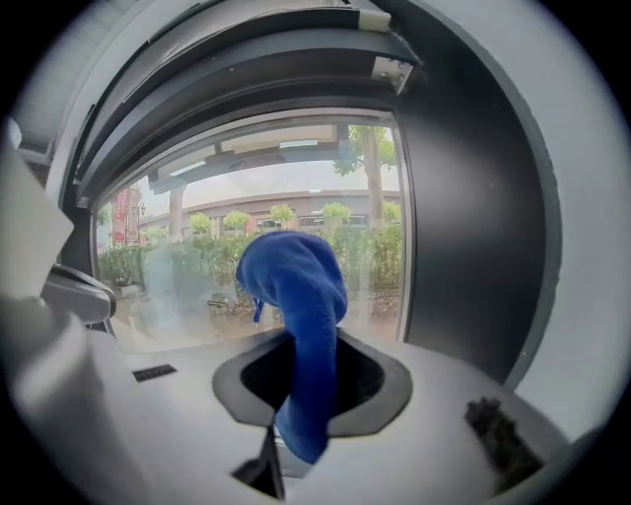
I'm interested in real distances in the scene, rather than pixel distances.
The spot at pixel (321, 294) and the spot at pixel (420, 190) sit about thirteen centimetres from each other.
Relative to the camera, the spot at pixel (452, 257) sits at a depth of nine centimetres.
Of the spot at pixel (321, 294) and the spot at pixel (379, 132), nearest the camera position is the spot at pixel (321, 294).
Of the spot at pixel (211, 142) and the spot at pixel (420, 190), the more remote from the camera is the spot at pixel (211, 142).
A string stretched from the spot at pixel (272, 119) to the spot at pixel (379, 132) would measure fourteen centimetres.
As far as I can tell, the spot at pixel (272, 119) is fourteen centimetres from the camera.
As the crow flies, the spot at pixel (211, 142) to the spot at pixel (267, 121) is nine centimetres.
The depth of the spot at pixel (267, 121) is fifteen centimetres.
